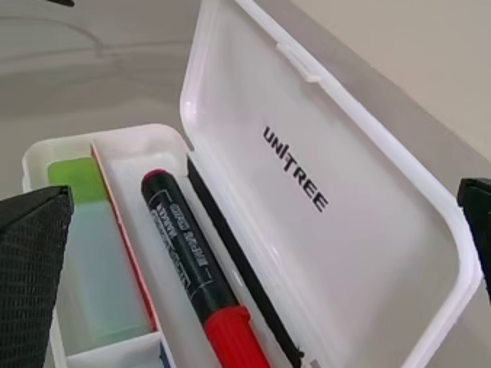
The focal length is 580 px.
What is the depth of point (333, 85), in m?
0.216
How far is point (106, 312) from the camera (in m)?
0.232
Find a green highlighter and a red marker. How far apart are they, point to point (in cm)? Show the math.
Green highlighter: pixel (100, 304), depth ~ 23.6 cm
Red marker: pixel (222, 316), depth ~ 23.3 cm
Offset across the image ~ 5.0 cm
Depth offset = 23.6 - 23.3 = 0.3 cm
Straight-line distance = sqrt(offset across the image**2 + depth offset**2) = sqrt(5.0**2 + 0.3**2) = 5.0 cm
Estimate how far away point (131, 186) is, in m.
0.310
